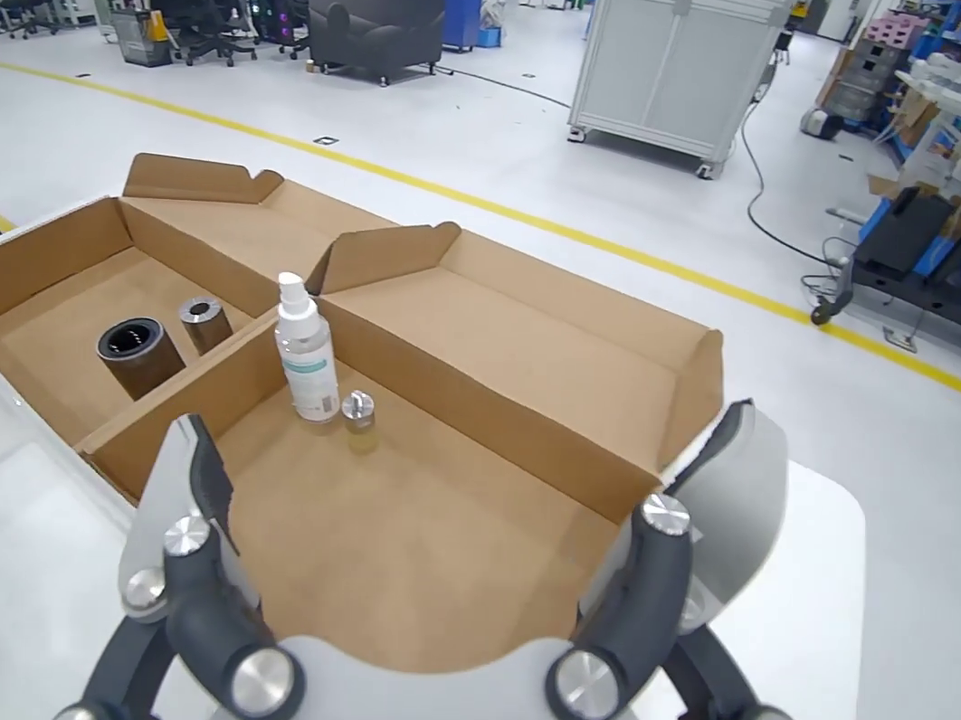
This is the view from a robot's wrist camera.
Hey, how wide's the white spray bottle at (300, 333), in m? 0.038 m.
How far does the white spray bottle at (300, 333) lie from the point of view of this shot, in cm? 30.8 cm.
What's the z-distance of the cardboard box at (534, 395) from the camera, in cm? 33.5 cm.
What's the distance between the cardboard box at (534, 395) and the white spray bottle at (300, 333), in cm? 17.9 cm.
